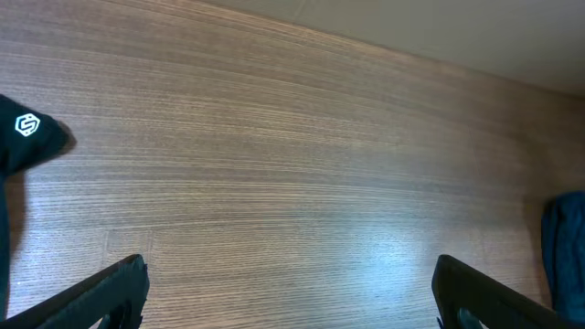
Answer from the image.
How far is the dark fabric at 33,137 displaced sideways from the gripper fingers? Use centimetres. Use signs: + is left.

22.3

Along the tool's pointing axis, how far past the tip is the dark fabric at 33,137? Use centimetres.

16.5

